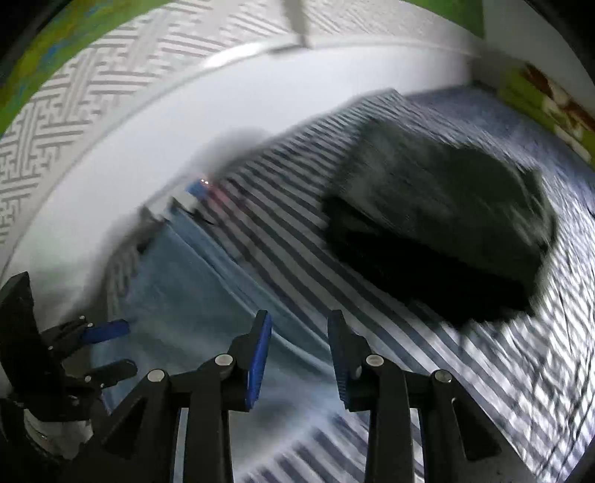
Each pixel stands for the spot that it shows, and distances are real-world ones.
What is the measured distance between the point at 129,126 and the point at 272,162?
0.270 meters

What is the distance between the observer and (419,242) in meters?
0.162

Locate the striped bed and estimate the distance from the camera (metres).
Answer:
(428, 357), 0.182 metres

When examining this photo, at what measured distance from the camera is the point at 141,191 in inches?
13.33

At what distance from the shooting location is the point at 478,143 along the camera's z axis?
14.49 inches

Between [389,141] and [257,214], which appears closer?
[389,141]

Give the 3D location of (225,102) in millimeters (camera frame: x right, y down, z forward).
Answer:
(-134, -280, 332)

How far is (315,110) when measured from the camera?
46.6cm

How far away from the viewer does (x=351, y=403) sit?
71 millimetres

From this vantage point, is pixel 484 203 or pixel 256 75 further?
pixel 256 75

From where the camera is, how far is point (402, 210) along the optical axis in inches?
6.92

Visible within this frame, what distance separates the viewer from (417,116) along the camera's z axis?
462mm

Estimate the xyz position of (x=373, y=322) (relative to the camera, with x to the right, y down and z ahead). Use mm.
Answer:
(73, 64, 213)

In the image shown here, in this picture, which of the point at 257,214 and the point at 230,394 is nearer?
the point at 230,394

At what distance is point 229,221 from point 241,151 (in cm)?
18.9

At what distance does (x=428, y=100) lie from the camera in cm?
56.0

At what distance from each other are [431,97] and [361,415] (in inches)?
36.95

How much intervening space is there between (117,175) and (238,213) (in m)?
0.239
